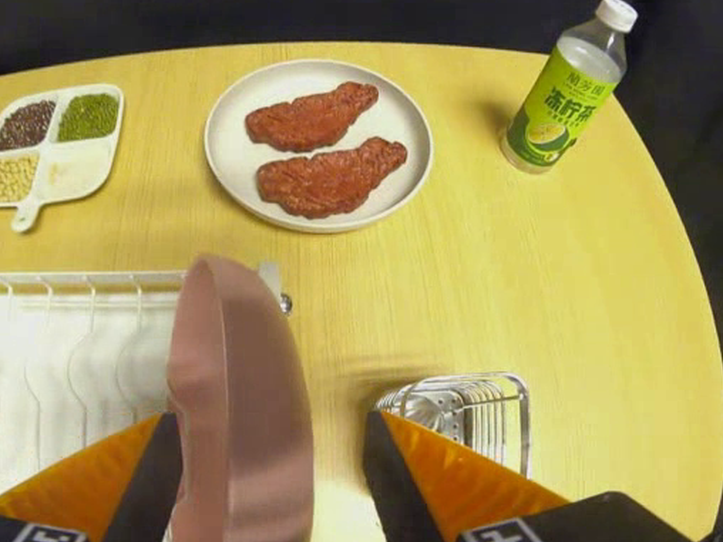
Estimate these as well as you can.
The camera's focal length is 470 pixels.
Estimate how far from the lens the bottle seen at (568, 87) is. Measure in centimetres. Answer: 32.3 centimetres, roughly.
Tell me if the spot at (90, 147) is nearer to the camera than 70 centimetres. Return a boolean. Answer: True
Give me the depth of the spot at (106, 192). Measure in centimetres. Answer: About 36.4 centimetres from the camera.
What's the camera depth reading for the spot at (208, 121) (centimetres)? Answer: The depth is 37.3 centimetres.
Verify: the spot at (185, 103) has smaller depth from the camera than the spot at (74, 288). Return a boolean. Answer: False
depth from camera for the spot at (347, 471)
Measure in centimetres. Answer: The depth is 30.2 centimetres.
